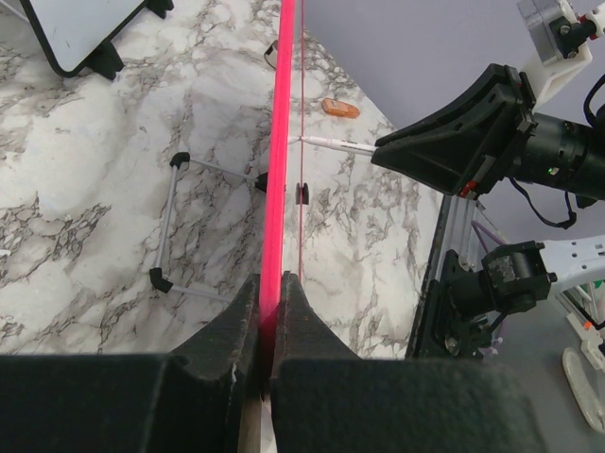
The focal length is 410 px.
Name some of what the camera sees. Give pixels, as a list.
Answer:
- wire stand [167,222]

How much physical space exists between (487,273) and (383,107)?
1.335 feet

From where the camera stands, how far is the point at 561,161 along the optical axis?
1.096 ft

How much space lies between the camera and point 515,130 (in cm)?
31.7

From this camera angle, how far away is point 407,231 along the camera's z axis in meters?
0.665

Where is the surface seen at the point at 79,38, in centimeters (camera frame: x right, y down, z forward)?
(-20.6, -17.4, 37.1)

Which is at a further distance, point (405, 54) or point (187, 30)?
point (405, 54)

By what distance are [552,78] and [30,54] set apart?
0.448 metres

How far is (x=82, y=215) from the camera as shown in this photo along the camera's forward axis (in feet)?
1.128

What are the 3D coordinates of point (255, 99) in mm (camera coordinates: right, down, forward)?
(-65, -175, 565)

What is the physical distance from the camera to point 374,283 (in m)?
0.554

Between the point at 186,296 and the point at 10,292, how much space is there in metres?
0.136

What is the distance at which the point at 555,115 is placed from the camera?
0.722 m

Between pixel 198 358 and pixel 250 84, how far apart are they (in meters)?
0.547

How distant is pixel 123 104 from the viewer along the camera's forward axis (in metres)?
0.421

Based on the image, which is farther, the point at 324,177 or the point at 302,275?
the point at 324,177

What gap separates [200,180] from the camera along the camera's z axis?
442 millimetres

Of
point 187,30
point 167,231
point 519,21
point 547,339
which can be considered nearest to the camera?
point 167,231
